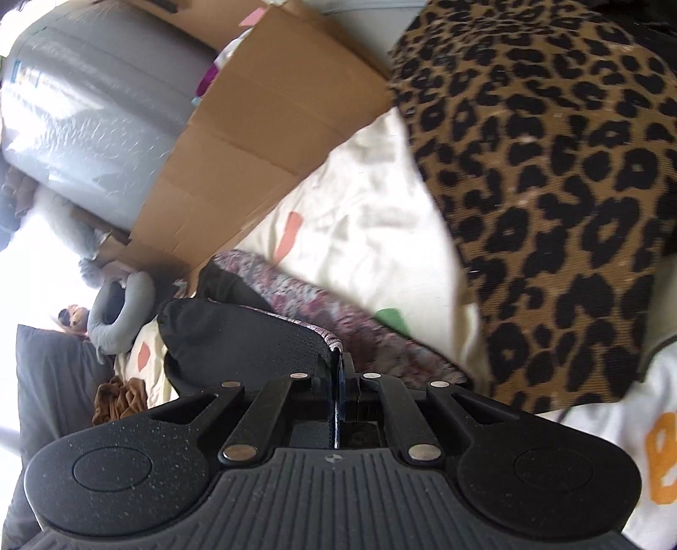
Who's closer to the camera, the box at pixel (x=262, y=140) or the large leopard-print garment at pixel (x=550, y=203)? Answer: large leopard-print garment
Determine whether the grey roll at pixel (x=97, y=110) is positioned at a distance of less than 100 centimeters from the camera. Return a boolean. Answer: True
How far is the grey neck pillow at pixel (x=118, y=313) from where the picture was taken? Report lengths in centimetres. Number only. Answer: 75.4
